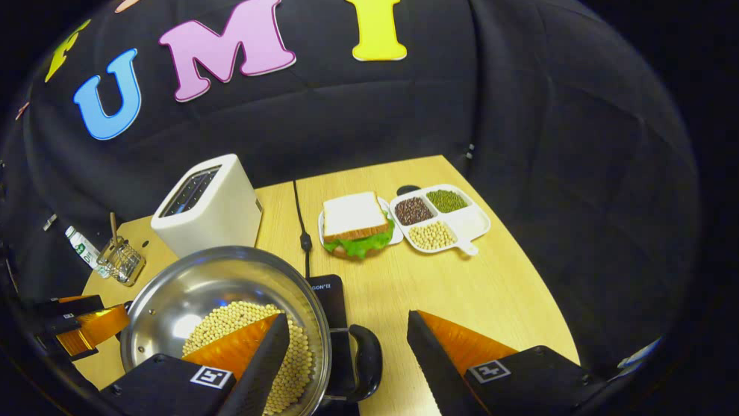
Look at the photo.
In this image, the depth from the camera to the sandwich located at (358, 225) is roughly 36.1 cm.
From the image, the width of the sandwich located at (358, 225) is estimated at 10.7 cm.
